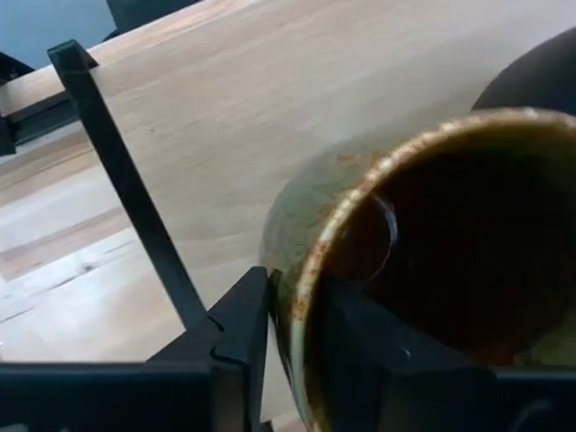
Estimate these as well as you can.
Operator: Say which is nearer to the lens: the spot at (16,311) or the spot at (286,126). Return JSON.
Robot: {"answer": "spot at (286,126)"}
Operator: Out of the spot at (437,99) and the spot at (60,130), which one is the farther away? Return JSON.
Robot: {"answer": "spot at (60,130)"}
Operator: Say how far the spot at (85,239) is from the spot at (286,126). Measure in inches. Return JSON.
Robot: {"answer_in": 8.6}
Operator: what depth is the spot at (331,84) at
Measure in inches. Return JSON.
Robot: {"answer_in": 7.3}
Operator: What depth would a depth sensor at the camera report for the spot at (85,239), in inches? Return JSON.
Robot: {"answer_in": 12.2}
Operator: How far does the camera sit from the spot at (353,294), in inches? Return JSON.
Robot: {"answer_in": 3.4}
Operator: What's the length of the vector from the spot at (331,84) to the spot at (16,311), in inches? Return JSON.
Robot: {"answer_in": 12.2}
